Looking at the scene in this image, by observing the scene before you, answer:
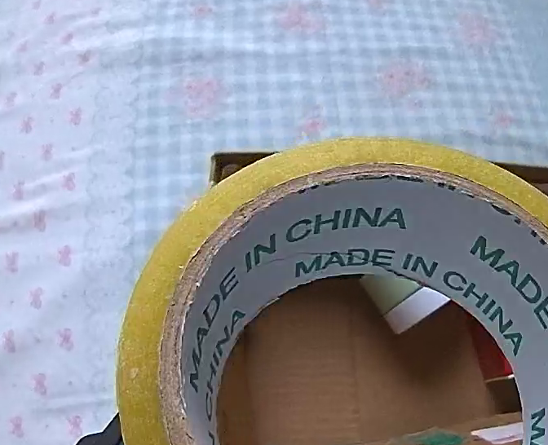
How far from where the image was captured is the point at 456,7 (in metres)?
0.45

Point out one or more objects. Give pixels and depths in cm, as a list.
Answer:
- yellow tape roll (380, 389): 32.1 cm
- checked bedspread (21, 153): 38.8 cm

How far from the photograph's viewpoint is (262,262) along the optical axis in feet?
0.34

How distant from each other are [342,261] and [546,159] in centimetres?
35.4

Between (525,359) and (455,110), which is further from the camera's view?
(455,110)

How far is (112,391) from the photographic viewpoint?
32.1 cm

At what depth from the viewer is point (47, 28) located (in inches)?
17.15

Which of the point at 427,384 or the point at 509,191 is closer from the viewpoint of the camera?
the point at 509,191

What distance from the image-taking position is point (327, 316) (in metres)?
0.34

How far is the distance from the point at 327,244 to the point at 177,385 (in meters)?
0.05

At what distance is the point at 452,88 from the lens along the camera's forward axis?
0.41m

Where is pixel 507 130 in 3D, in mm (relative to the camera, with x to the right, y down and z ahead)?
(197, -82, 394)

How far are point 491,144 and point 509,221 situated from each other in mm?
332

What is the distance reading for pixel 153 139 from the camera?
15.37 inches

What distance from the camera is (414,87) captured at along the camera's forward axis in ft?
1.34

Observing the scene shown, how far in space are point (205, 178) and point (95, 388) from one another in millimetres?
173

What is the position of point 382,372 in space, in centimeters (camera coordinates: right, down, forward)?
(7.2, 10.2, 32.5)

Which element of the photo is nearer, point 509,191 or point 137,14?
point 509,191
